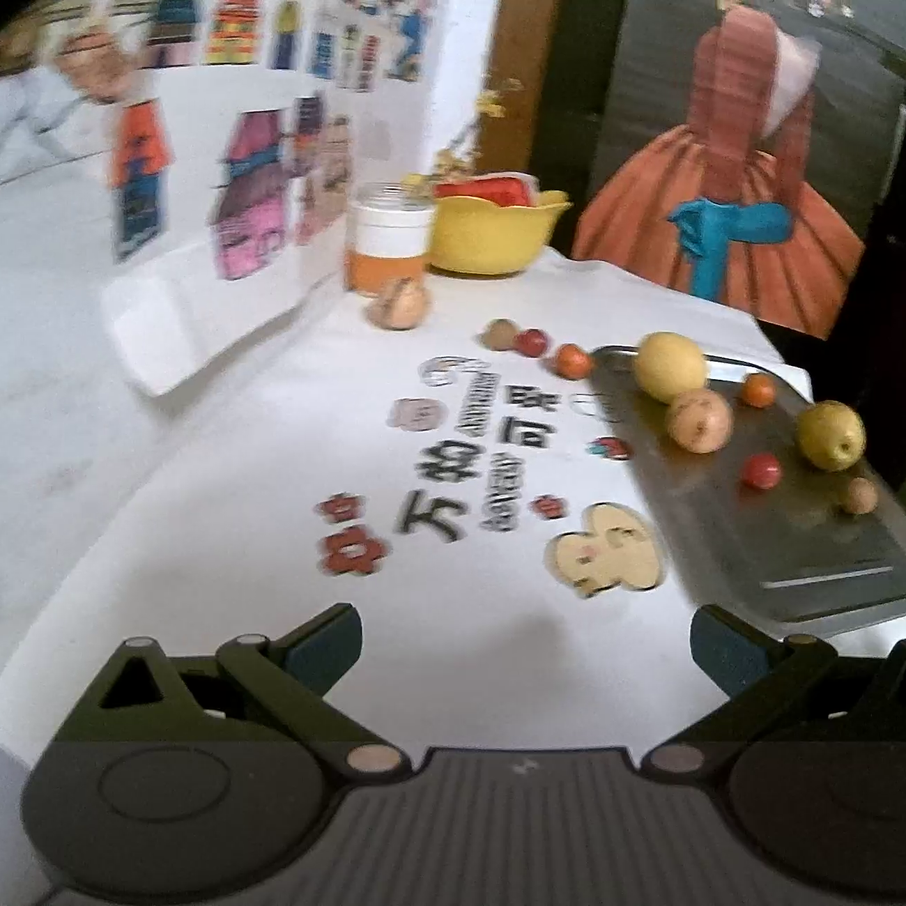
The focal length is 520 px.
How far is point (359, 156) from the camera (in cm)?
41.1
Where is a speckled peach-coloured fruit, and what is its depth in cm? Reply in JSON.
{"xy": [700, 420], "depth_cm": 32.8}
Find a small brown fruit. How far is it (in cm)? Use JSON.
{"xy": [858, 495], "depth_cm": 30.5}
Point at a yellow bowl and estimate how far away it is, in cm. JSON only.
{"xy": [490, 234], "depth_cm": 50.6}
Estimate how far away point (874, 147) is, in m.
0.693
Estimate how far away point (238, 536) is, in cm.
21.8
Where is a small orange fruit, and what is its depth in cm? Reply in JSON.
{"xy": [757, 389], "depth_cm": 41.0}
